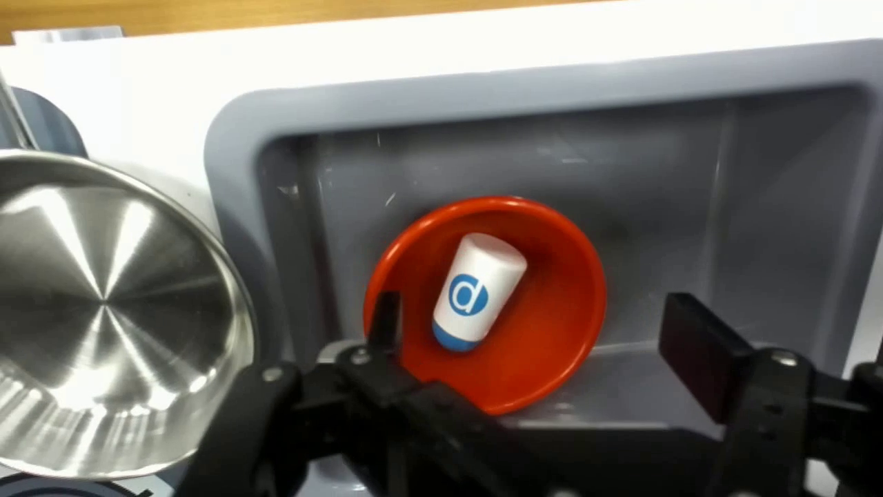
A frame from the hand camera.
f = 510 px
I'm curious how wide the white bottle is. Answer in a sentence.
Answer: Edge to edge, the white bottle spans 2.9 cm.
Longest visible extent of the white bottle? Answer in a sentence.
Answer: The longest visible dimension of the white bottle is 5.8 cm.
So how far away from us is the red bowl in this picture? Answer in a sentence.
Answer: The camera depth at the red bowl is 25.1 cm.
